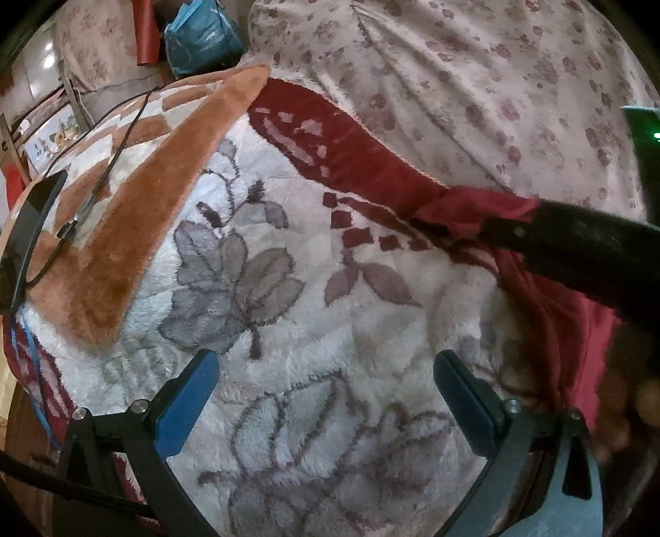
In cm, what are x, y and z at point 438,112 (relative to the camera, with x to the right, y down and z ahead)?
(14.4, -21.1, 25.4)

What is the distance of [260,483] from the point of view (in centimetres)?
10.8

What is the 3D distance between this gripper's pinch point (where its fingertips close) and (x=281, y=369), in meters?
0.048

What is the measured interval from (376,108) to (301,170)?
0.166m

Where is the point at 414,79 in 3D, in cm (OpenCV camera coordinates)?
(11.9, -26.6, 24.8)

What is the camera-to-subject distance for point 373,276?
210mm

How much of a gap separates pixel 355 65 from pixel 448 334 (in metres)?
0.379

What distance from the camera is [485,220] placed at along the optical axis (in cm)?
20.5

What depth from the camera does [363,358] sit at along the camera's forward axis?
0.528 ft

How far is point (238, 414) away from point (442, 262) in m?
0.204

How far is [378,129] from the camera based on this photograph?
1.001 ft

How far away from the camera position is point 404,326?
0.172 meters

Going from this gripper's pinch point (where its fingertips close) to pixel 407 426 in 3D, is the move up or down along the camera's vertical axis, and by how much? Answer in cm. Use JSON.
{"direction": "down", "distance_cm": 4.7}

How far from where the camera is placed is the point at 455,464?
105 mm

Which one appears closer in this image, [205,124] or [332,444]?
[332,444]

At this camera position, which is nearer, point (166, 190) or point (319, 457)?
point (319, 457)

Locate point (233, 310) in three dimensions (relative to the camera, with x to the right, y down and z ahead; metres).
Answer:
(-0.075, 0.027, 0.193)

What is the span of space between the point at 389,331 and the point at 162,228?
0.611 feet

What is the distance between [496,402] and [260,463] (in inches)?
5.09

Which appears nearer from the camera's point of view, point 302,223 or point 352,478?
point 352,478

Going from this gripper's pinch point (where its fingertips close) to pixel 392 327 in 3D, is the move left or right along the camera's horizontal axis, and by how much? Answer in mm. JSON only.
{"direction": "right", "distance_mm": 47}

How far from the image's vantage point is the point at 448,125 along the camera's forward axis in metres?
0.254

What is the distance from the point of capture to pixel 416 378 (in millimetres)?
139

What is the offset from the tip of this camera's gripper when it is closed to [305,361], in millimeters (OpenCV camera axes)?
(-13, 21, 31)

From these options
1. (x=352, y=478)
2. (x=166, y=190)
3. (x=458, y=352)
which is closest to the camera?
(x=352, y=478)

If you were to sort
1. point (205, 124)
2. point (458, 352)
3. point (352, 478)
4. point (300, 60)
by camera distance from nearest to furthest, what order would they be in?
point (352, 478) < point (458, 352) < point (205, 124) < point (300, 60)

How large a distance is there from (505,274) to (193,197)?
0.283 m
